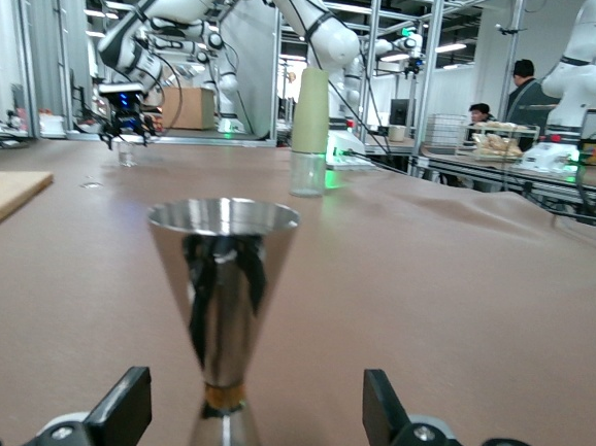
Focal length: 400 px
Find the metal cup. Give the pixel, then the depth in cm.
Answer:
(223, 315), 11.7 centimeters
